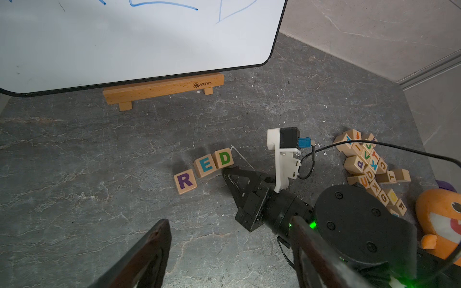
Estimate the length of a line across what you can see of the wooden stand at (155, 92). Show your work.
Physical size ≈ 18.8 cm
Endpoints: (106, 100), (223, 83)
Apparent size = √((223 - 106)² + (100 - 83)²) = 118 px
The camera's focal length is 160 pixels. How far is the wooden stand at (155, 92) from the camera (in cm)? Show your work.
Depth = focal length × physical size / apparent size = 160 × 18.8 / 118 = 25.5 cm
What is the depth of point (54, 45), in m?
0.18
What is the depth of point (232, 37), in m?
0.28
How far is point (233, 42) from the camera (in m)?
0.29
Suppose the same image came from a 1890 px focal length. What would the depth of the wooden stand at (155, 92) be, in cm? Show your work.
Depth = focal length × physical size / apparent size = 1890 × 18.8 / 118 = 301.1 cm
